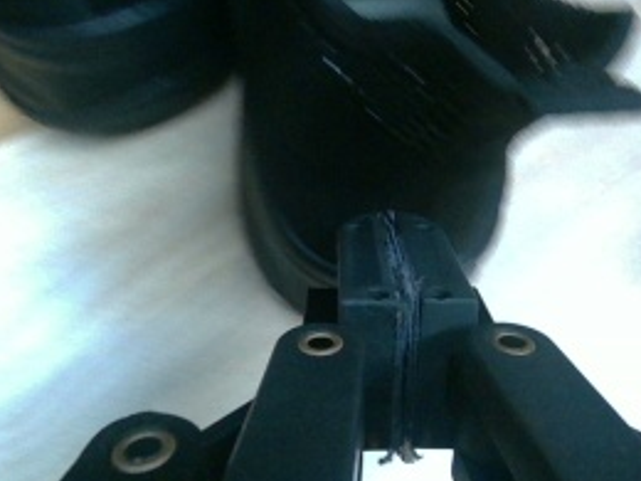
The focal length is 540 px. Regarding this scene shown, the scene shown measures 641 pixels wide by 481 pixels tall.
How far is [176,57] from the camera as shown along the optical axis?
16.6 centimetres

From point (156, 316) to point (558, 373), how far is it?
13.7 cm

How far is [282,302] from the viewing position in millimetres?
181

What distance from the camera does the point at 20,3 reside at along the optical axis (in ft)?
0.464

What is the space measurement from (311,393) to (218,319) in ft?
0.386

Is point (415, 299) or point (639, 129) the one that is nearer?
point (415, 299)

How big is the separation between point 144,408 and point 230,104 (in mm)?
113

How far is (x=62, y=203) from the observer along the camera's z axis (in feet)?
0.610

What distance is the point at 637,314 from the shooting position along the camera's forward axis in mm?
195

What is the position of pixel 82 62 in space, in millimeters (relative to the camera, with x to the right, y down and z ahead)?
(-68, -51, 154)

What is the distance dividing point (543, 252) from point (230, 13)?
141mm

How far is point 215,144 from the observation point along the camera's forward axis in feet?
0.658

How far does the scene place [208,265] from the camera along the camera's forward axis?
0.184 metres

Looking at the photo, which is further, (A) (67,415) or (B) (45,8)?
(A) (67,415)

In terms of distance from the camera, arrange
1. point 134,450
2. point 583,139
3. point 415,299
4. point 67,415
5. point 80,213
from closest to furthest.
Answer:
point 134,450 → point 415,299 → point 67,415 → point 80,213 → point 583,139

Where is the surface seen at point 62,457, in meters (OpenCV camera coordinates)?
(-0.076, 0.064, 0.158)

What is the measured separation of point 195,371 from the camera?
171mm

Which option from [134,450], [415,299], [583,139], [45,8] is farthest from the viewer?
[583,139]

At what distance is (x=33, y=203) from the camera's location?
0.185 meters

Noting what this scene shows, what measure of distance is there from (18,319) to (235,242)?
7.2cm

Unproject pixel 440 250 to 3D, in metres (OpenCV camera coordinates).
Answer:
(0.021, 0.002, 0.095)

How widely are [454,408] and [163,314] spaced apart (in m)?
0.119

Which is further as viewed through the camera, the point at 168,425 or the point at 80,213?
the point at 80,213
